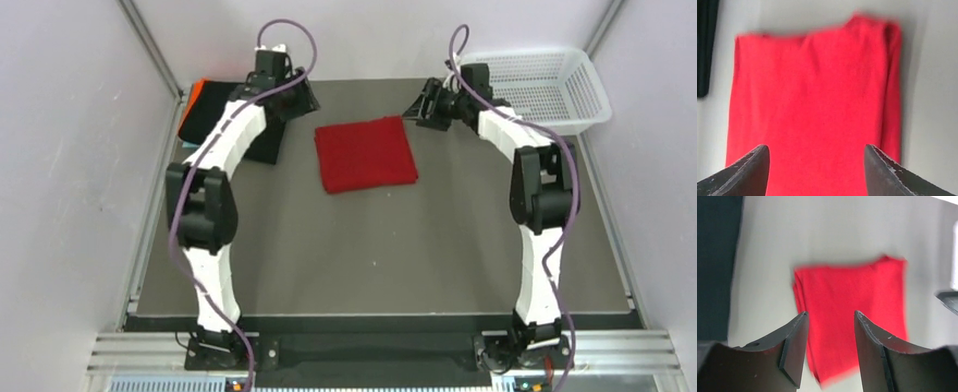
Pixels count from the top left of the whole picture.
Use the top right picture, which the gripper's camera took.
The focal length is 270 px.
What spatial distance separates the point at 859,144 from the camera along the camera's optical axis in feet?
0.733

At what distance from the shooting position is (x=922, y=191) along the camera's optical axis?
3.28 inches

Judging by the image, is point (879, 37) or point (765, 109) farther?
point (765, 109)

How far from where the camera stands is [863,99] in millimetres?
224

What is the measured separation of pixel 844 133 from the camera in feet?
0.773

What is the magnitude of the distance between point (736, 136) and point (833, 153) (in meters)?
0.159

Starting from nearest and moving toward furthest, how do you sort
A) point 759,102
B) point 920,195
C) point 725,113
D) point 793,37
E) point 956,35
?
point 920,195
point 956,35
point 793,37
point 759,102
point 725,113

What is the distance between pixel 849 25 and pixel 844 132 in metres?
0.093

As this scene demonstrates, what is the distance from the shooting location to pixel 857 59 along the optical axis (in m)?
0.225

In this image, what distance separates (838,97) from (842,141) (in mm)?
39

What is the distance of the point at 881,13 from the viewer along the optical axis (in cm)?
22.6

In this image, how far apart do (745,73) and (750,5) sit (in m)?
0.095

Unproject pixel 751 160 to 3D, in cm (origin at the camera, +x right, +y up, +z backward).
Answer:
(-3.3, -2.7, -11.3)

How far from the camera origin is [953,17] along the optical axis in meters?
0.189

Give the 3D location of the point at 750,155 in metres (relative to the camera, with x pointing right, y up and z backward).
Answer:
(-0.036, -0.027, -0.122)

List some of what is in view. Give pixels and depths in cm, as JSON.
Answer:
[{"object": "red t-shirt", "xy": [815, 98], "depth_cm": 25.7}]

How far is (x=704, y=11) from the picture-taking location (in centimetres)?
40.6

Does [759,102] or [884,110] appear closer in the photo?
[884,110]
